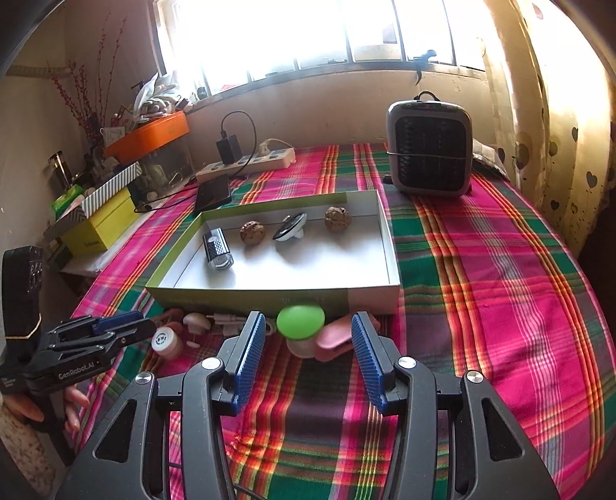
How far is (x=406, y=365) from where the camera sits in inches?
2.92

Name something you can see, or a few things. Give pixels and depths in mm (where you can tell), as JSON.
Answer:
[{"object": "sunlit window", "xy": [308, 30]}, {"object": "plaid cloth", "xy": [481, 269], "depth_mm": 187}]

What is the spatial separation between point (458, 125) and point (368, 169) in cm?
20.8

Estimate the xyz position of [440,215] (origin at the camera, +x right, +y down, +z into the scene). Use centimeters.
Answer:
(17.0, -5.4, 26.2)

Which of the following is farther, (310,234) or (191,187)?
(191,187)

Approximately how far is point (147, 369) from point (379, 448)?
0.21 metres

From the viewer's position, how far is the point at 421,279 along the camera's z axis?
197 millimetres

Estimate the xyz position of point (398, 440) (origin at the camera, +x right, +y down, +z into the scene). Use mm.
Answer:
(26, 51, 48)

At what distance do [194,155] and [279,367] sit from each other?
0.74 m

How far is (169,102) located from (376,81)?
0.55 m

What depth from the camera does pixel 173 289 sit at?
19.7cm

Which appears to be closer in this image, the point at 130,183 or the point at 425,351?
the point at 425,351

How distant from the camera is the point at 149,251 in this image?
343 millimetres

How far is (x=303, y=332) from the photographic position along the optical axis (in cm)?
15.0

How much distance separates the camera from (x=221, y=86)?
542 millimetres

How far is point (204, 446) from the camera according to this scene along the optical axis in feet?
0.13

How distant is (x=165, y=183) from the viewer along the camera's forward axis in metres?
0.58

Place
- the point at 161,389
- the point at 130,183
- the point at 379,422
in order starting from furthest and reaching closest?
the point at 130,183 → the point at 379,422 → the point at 161,389
